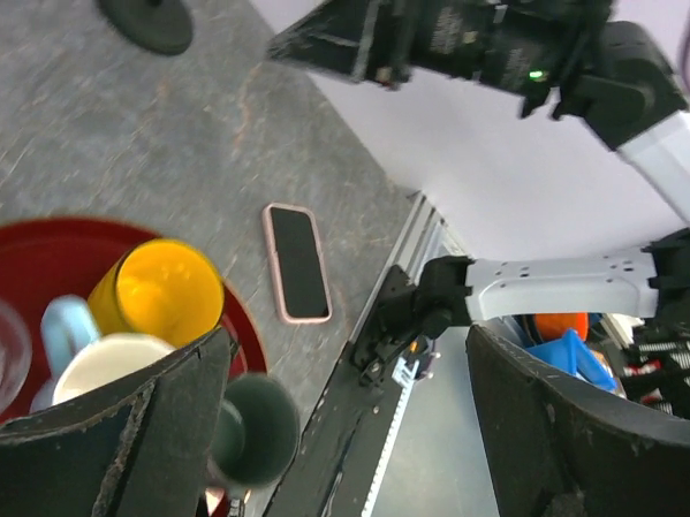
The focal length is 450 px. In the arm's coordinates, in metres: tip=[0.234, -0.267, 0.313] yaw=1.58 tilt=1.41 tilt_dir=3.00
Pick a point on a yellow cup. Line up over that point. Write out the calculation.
Yellow cup: pixel (162, 293)
Where the gripper would land: (87, 435)
Offset right in the image: about 0.029 m
Offset up in the image: about 0.126 m
Image right, in the arm's axes = (cos(yaw), sin(yaw)) = (cos(1.58), sin(1.58)) = (-0.009, 1.000)
Image up, in the arm's axes = (-sin(yaw), cos(yaw)) = (-1.000, -0.009)
Move = offset right * image right + offset up * image up = 0.029 * (-0.009, 1.000) + 0.126 * (-1.000, -0.009) = (-0.126, 0.028) m
Goal = tip + move = (0.234, -0.267) + (-0.126, 0.028) = (0.108, -0.239) m
Length of the move = sqrt((-0.126)^2 + 0.028^2) = 0.129 m
Lined up to begin with (within 0.02 m)? 0.129 >= 0.02, so no
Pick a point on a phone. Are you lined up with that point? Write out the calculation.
Phone: pixel (290, 229)
Where the gripper would land: (87, 435)
Offset right in the image: about 0.171 m
Offset up in the image: about 0.263 m
Image right, in the arm's axes = (cos(yaw), sin(yaw)) = (cos(1.58), sin(1.58)) = (-0.009, 1.000)
Image up, in the arm's axes = (-sin(yaw), cos(yaw)) = (-1.000, -0.009)
Move = offset right * image right + offset up * image up = 0.171 * (-0.009, 1.000) + 0.263 * (-1.000, -0.009) = (-0.265, 0.169) m
Goal = tip + move = (0.234, -0.267) + (-0.265, 0.169) = (-0.031, -0.098) m
Length of the move = sqrt((-0.265)^2 + 0.169^2) = 0.314 m
Lined up (within 0.02 m)? 0.314 >= 0.02, so no
